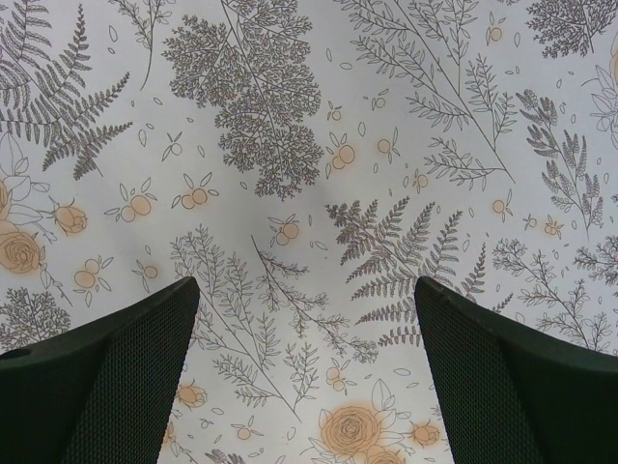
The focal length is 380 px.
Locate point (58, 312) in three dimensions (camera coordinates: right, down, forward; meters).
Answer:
(-0.163, 0.049, 0.243)

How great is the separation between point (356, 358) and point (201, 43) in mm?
224

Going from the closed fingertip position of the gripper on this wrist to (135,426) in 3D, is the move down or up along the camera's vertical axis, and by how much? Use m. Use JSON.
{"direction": "down", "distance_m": 0.030}

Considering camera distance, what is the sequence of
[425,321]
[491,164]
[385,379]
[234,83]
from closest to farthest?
[425,321], [234,83], [491,164], [385,379]

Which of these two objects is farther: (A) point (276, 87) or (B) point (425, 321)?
(A) point (276, 87)

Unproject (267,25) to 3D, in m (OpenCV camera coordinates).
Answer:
(-0.024, -0.124, 0.222)

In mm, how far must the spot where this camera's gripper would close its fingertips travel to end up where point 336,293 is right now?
108

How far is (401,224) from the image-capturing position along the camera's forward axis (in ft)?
0.817

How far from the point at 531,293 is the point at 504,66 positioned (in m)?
0.153

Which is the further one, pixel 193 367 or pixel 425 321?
pixel 193 367

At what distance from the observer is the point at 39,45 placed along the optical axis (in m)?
0.215

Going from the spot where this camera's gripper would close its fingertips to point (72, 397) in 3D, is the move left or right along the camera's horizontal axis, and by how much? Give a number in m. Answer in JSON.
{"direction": "left", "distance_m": 0.044}

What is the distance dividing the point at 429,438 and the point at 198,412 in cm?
17.0

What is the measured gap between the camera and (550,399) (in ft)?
0.215

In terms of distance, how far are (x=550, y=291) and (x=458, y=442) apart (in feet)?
0.671

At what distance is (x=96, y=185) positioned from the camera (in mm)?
231

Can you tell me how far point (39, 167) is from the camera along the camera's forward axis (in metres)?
0.227

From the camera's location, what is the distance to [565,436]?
0.063m

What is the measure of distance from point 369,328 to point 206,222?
130 millimetres

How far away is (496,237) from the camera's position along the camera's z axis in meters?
0.255

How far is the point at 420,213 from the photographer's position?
24.9cm

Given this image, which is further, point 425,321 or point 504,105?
point 504,105

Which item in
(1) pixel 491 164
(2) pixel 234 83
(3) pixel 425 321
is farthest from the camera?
(1) pixel 491 164

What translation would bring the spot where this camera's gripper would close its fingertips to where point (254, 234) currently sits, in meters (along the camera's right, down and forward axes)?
(-0.034, -0.020, 0.094)

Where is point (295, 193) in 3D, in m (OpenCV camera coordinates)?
(-0.008, -0.027, 0.241)

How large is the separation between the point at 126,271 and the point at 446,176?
215 mm

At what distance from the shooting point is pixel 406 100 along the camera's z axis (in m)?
0.235
